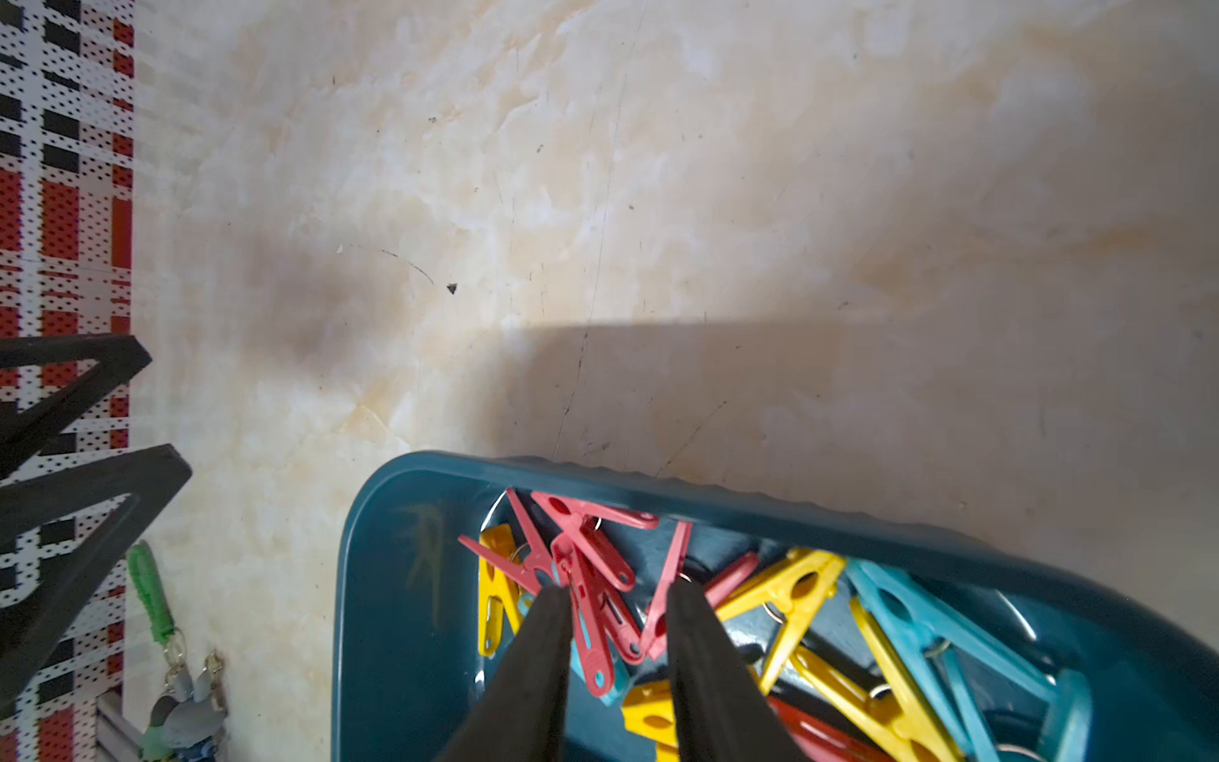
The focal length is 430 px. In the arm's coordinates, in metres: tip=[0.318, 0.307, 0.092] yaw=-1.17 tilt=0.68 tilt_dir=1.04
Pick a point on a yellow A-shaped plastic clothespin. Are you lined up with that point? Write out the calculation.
Yellow A-shaped plastic clothespin: at (497, 588)
Going straight down, the gripper lands at: (703, 527)
Error right in the picture ~ -0.093 m
Error up in the picture ~ -0.035 m
Picture right, in the arm's axes = (cos(yaw), sin(yaw)) = (cos(-1.17), sin(-1.17)) = (0.390, -0.921)
Picture up, in the arm's axes = (-sin(yaw), cos(yaw)) = (0.921, 0.390)
Move = error right * picture right + error up * picture up = -0.093 * (0.390, -0.921) + (-0.035) * (0.921, 0.390) = (-0.069, 0.072) m
Target = tip + move = (0.318, 0.307) + (-0.069, 0.072) = (0.249, 0.379) m
Length of the move = sqrt((-0.069)**2 + 0.072**2) = 0.100 m
Lined up (within 0.02 m)? 0.100 >= 0.02, so no
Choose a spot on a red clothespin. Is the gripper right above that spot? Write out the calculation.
Red clothespin: at (573, 514)
Going straight down, the gripper lands at: (703, 527)
Error right in the picture ~ -0.052 m
Error up in the picture ~ 0.001 m
Picture right, in the arm's axes = (cos(yaw), sin(yaw)) = (cos(-1.17), sin(-1.17)) = (0.390, -0.921)
Picture up, in the arm's axes = (-sin(yaw), cos(yaw)) = (0.921, 0.390)
Move = error right * picture right + error up * picture up = -0.052 * (0.390, -0.921) + 0.001 * (0.921, 0.390) = (-0.019, 0.048) m
Target = tip + move = (0.318, 0.307) + (-0.019, 0.048) = (0.299, 0.355) m
Length of the move = sqrt((-0.019)**2 + 0.048**2) = 0.052 m
Lined up (within 0.02 m)? 0.052 >= 0.02, so no
